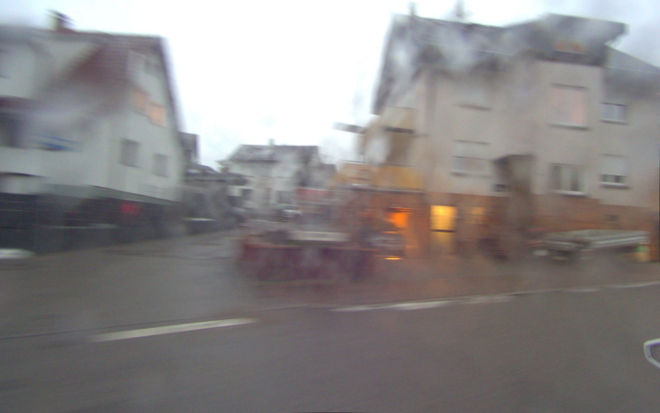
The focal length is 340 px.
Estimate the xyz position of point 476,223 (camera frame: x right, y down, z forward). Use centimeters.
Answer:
(618, 60, 1451)

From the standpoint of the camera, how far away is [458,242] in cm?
1406

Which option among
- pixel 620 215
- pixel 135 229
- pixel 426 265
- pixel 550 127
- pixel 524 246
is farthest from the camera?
pixel 620 215

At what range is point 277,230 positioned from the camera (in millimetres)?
12292

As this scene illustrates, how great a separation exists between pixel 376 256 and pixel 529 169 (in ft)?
29.9

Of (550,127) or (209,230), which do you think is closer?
(550,127)

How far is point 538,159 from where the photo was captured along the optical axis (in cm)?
1330

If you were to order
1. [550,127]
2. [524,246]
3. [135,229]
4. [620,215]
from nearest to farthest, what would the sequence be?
1. [524,246]
2. [135,229]
3. [550,127]
4. [620,215]

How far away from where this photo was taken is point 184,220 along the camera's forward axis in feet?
48.0

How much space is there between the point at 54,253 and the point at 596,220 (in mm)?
18212

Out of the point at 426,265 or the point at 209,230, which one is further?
the point at 209,230

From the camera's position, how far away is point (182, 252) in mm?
9681

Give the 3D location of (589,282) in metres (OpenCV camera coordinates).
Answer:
(5.86, 1.61, 7.73)

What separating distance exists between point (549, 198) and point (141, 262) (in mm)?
14157

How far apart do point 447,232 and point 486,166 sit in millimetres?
3245

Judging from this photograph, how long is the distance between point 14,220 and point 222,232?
857 cm

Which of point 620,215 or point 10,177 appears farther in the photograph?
point 620,215

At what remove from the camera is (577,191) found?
1349 cm

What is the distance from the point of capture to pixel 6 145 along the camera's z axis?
11.8 meters

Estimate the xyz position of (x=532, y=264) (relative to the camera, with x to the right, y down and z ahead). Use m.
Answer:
(6.11, 1.62, 10.36)

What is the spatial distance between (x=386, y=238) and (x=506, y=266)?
393 cm

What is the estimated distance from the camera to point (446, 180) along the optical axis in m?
14.3

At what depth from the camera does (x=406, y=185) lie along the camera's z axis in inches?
553
